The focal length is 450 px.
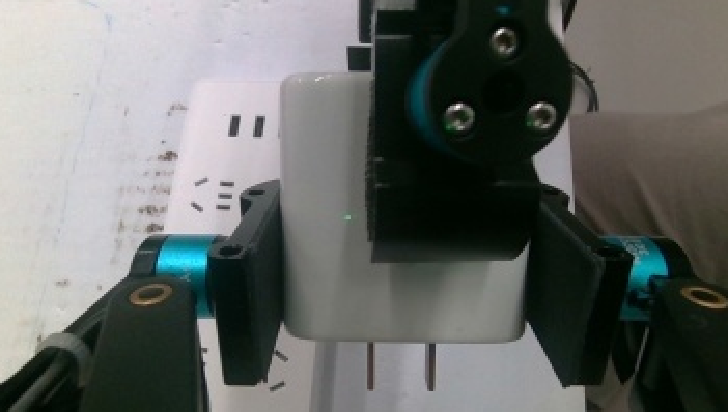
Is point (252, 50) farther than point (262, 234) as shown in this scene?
Yes

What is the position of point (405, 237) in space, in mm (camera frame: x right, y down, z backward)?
(7, 5, -74)

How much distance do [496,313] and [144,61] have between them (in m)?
0.290

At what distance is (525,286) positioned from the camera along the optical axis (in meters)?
0.093

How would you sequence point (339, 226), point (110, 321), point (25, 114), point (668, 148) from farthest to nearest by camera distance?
point (668, 148), point (25, 114), point (339, 226), point (110, 321)

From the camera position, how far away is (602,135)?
38.4 centimetres

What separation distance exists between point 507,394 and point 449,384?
0.094 ft

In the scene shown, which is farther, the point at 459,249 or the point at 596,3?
the point at 596,3

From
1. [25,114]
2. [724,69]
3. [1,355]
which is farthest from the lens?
[724,69]

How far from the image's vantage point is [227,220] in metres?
0.227

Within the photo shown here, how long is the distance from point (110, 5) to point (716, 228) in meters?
0.484

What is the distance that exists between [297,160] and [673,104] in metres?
1.028

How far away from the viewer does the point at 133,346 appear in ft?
0.197

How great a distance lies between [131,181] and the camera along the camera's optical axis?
0.879ft

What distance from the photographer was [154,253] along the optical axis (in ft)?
0.280

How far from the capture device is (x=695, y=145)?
369 millimetres

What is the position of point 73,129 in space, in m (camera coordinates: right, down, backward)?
(-0.185, -0.049, -0.281)

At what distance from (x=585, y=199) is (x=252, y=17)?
29.7 cm

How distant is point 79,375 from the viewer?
65 mm

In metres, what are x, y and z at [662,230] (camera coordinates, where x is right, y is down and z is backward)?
(0.243, 0.020, -0.366)

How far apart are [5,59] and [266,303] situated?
1.101 ft

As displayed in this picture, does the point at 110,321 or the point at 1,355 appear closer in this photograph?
the point at 110,321

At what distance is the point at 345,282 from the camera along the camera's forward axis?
9.2 centimetres
